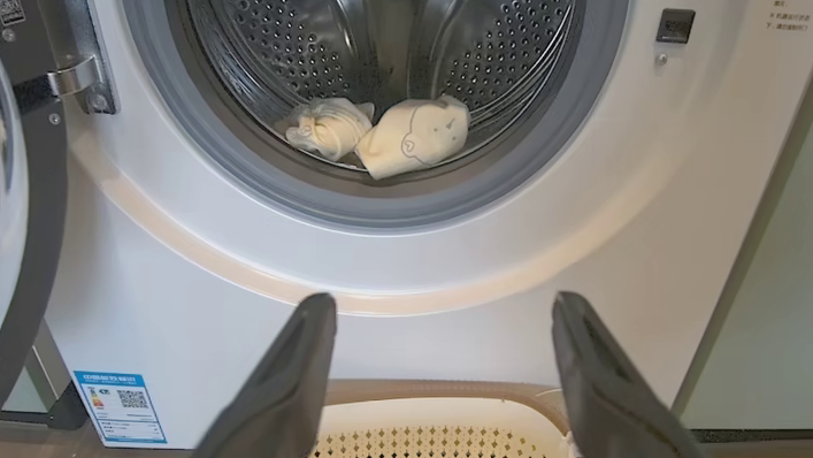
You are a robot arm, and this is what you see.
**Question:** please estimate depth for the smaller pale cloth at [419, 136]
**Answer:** It's roughly 49.1 cm from the lens.

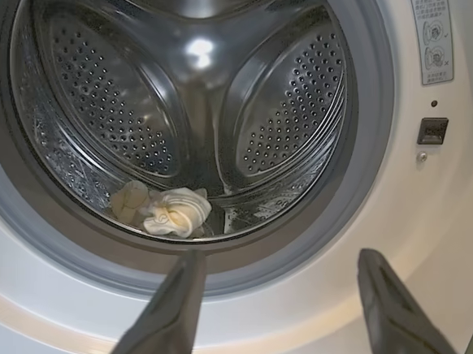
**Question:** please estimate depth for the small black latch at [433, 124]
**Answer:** It's roughly 31.2 cm from the lens.

